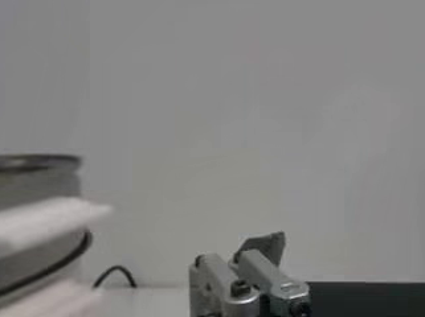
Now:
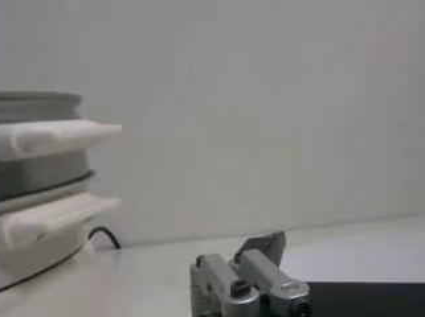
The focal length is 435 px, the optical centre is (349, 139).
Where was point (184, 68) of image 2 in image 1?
[214, 105]
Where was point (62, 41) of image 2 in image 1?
[96, 69]
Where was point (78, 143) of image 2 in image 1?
[50, 239]
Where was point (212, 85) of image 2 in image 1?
[242, 126]
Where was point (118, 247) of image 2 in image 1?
[134, 286]
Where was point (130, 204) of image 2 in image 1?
[149, 242]
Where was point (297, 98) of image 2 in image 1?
[331, 147]
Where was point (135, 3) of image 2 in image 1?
[170, 34]
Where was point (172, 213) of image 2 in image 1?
[190, 256]
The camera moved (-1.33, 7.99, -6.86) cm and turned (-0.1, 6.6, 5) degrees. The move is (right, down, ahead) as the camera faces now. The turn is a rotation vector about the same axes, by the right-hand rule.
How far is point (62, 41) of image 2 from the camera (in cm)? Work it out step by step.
In image 1: (96, 69)
Lens distortion: small
Corrected for the turn = (96, 69) rotated by (0.1, -6.6, -5) degrees = (18, 89)
Parallax in y = 89 - 41 = 48 px
Pixels from centre = 89 - 139 = -50 px
Depth = (focal length * move down - pixels from centre * move ahead) / parallax = (435 * 7.99 - (-50) * (-6.86)) / 48 = (3475.65 - 343) / 48 = 3132.65 / 48 = 65.3 cm
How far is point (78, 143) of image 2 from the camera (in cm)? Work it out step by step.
In image 1: (50, 239)
Lens distortion: small
Corrected for the turn = (50, 239) rotated by (0.1, -6.6, -5) degrees = (-19, 278)
Parallax in y = 278 - 143 = 135 px
Pixels from centre = 278 - 139 = 139 px
Depth = (focal length * move down - pixels from centre * move ahead) / parallax = (435 * 7.99 - 139 * (-6.86)) / 135 = (3475.65 - (-953.54)) / 135 = 4429.19 / 135 = 32.8 cm
